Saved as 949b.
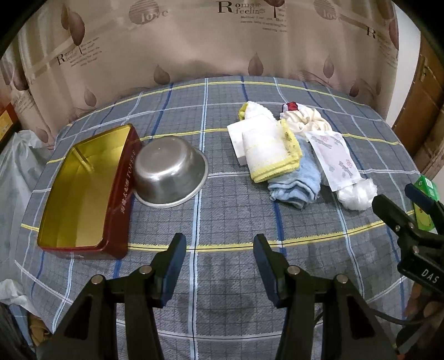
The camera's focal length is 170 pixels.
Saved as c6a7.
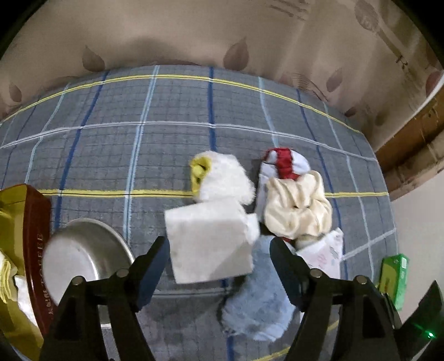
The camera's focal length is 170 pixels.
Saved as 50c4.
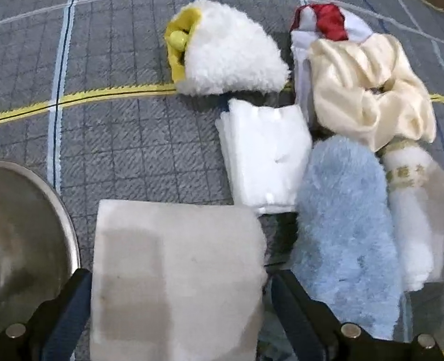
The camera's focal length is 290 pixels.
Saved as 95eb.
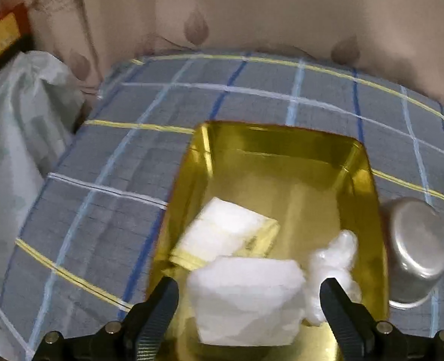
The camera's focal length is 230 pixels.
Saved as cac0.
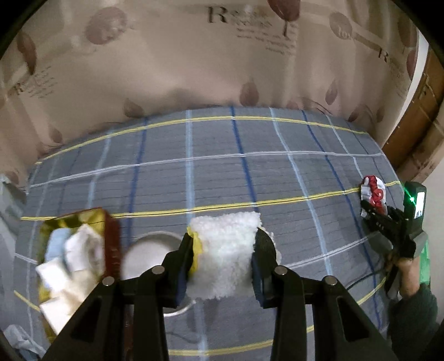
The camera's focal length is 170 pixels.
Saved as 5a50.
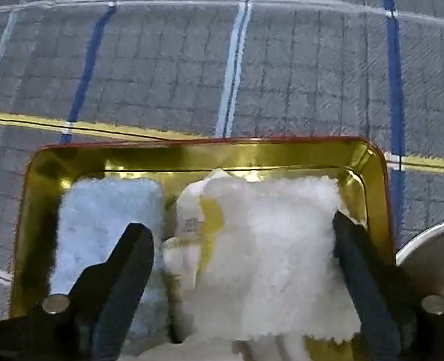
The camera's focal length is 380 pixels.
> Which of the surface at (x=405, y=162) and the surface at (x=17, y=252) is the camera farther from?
the surface at (x=405, y=162)
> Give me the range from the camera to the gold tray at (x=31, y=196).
176 mm
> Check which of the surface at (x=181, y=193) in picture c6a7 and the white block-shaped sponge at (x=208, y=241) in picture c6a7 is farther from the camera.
the surface at (x=181, y=193) in picture c6a7
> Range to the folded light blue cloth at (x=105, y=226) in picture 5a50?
171 mm
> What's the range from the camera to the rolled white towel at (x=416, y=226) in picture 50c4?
123 mm
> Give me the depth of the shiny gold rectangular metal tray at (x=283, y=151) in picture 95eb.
253 mm
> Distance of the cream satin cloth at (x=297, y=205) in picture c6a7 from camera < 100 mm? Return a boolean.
false
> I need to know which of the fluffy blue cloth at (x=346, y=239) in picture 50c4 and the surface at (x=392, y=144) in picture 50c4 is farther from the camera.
the surface at (x=392, y=144) in picture 50c4
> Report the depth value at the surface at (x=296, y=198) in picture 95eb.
229 mm
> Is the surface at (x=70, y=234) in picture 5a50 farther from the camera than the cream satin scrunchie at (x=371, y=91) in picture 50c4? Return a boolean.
true
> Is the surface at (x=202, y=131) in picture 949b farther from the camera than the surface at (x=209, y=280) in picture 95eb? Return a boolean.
true
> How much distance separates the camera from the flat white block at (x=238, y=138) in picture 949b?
250 mm
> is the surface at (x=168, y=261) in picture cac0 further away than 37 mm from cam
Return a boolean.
true
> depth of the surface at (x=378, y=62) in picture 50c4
136 mm
